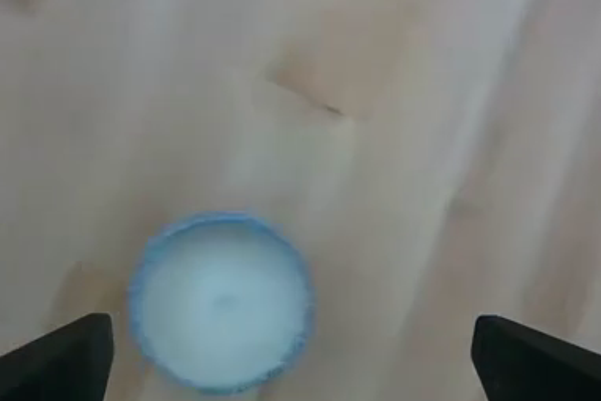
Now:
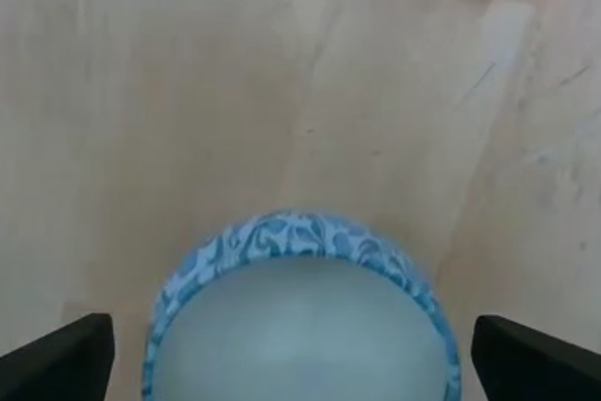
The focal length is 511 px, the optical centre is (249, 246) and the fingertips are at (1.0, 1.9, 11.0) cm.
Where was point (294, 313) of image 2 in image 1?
[224, 259]
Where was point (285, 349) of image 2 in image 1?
[218, 280]
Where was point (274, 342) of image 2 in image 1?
[212, 276]
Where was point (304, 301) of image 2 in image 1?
[230, 251]
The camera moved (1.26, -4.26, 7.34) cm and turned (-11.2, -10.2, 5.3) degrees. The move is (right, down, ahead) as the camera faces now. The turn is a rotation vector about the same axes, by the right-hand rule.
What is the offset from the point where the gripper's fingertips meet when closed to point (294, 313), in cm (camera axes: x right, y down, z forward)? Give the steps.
Same point in image 1: (224, 259)
Lens distortion: small
Corrected for the turn = (224, 259) rotated by (11.2, 10.2, -5.3) degrees = (312, 156)
Disparity in y = 156 - 313 = -157 px
Pixels from centre = 156 - 246 = -90 px
Depth = (focal length · move down - pixels from centre · move ahead) / disparity = (511 · (-4.26) - (-90) · 7.34) / (-157) = (-2176.86 - (-660.6)) / (-157) = -1516.26 / (-157) = 9.7 cm
Right of the camera = (x - centre x) · depth / focal length = (294 - 249) · 9.7 / 511 = 0.9 cm
Down from the camera = (y - centre y) · depth / focal length = (313 - 246) · 9.7 / 511 = 1.3 cm
Offset = (right, down, depth) - fingertips = (0.9, 1.3, 9.7) - (1.0, 1.9, 11.0) = (-0.1, -0.6, -1.3) cm
If I closed now, would that point be between the fingertips? maybe
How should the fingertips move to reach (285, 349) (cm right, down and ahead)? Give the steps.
Same point in image 1: (218, 280)
Lens distortion: small
Corrected for the turn = (218, 280) rotated by (11.2, 10.2, -5.3) degrees = (308, 178)
Disparity in y = 178 - 349 = -171 px
Pixels from centre = 178 - 246 = -68 px
Depth = (focal length · move down - pixels from centre · move ahead) / disparity = (511 · (-4.26) - (-68) · 7.34) / (-171) = (-2176.86 - (-499.12)) / (-171) = -1677.74 / (-171) = 9.8 cm
Right of the camera = (x - centre x) · depth / focal length = (285 - 249) · 9.8 / 511 = 0.7 cm
Down from the camera = (y - centre y) · depth / focal length = (349 - 246) · 9.8 / 511 = 2.0 cm
Offset = (right, down, depth) - fingertips = (0.7, 2.0, 9.8) - (1.0, 1.9, 11.0) = (-0.3, 0.1, -1.2) cm
If I closed now, would that point be between the fingertips? yes
